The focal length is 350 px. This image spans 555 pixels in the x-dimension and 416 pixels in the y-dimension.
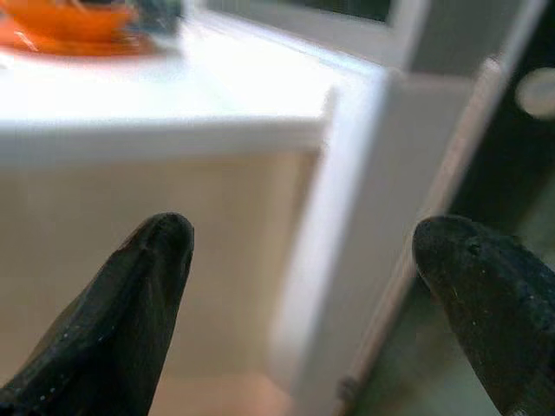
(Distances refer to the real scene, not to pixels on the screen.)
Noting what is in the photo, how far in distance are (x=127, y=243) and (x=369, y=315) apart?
493 millimetres

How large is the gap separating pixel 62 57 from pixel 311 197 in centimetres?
36.9

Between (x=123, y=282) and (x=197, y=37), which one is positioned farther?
(x=197, y=37)

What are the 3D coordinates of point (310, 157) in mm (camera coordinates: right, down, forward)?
(34, -48, 365)

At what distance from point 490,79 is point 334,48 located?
0.161m

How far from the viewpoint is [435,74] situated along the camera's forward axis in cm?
32.4

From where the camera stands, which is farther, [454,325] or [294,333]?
[294,333]

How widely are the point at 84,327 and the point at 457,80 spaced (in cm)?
37.3

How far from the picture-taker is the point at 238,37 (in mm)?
443

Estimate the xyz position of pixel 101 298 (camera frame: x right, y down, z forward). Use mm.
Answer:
(-31, 17, 62)

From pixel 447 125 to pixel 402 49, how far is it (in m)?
0.106

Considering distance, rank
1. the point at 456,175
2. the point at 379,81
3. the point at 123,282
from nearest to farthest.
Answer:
the point at 123,282
the point at 379,81
the point at 456,175

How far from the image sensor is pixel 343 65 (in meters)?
0.303

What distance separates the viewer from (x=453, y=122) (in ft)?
1.189

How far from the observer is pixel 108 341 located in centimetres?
5.8

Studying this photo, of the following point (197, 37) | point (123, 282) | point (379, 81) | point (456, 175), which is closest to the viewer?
point (123, 282)

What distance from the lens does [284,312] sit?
0.442m

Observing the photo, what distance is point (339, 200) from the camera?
1.195ft

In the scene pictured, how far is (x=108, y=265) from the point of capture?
2.76 inches

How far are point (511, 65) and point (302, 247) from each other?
275mm

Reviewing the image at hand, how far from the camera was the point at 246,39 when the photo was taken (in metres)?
0.427

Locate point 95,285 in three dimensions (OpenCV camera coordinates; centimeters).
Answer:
(-3.4, 1.5, 6.5)
